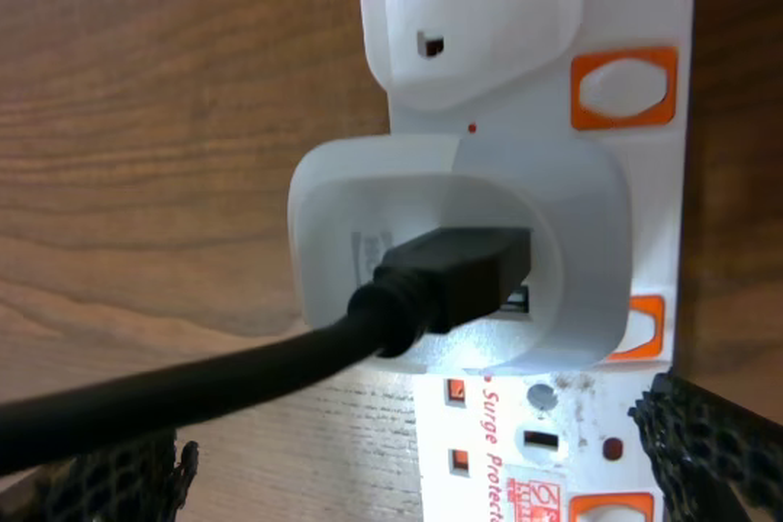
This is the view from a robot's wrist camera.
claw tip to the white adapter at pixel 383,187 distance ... 49 mm
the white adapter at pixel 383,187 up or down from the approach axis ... up
